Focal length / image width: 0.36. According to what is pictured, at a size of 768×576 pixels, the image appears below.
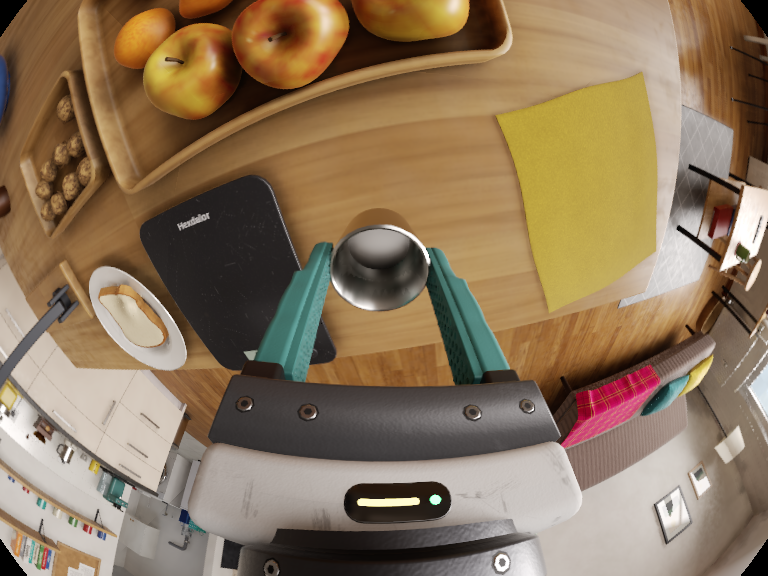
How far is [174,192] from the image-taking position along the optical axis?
200mm

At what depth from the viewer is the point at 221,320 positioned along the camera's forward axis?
10.56 inches

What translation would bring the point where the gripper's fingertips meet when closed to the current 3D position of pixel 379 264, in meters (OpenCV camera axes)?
(0.000, 0.003, 0.021)

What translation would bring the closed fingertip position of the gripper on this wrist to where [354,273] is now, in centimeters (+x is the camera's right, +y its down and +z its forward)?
(-1.6, 1.0, 1.1)

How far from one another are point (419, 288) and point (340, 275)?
0.153ft

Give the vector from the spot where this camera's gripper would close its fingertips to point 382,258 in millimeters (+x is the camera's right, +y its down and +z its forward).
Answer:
(2, -1, 19)

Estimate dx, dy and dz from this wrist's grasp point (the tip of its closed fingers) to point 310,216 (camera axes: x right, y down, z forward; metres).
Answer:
(-0.060, -0.042, 0.059)

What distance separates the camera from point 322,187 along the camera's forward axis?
212 mm

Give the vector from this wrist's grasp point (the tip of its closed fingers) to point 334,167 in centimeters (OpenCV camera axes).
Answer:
(-3.6, -7.7, 3.6)

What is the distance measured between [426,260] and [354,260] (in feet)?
0.19

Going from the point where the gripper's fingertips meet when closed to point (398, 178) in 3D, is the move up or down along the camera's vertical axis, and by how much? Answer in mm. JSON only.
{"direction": "up", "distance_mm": 69}

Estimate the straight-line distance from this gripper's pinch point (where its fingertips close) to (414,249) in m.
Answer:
0.02

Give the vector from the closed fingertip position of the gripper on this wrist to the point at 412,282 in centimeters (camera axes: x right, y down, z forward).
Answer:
(2.0, 1.6, -0.1)

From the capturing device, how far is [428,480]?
4.2cm

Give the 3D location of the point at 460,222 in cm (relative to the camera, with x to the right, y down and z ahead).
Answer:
(6.8, -5.8, 23.3)

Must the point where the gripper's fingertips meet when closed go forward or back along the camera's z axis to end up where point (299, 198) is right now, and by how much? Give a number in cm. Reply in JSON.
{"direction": "forward", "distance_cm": 4.9}

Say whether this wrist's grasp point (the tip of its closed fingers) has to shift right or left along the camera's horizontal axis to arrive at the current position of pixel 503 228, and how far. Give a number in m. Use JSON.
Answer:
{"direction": "right", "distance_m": 0.114}

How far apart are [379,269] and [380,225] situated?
0.06 m

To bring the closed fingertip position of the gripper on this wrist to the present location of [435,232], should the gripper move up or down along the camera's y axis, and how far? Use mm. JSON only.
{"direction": "up", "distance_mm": 30}

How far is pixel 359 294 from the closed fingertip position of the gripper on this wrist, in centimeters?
2.6
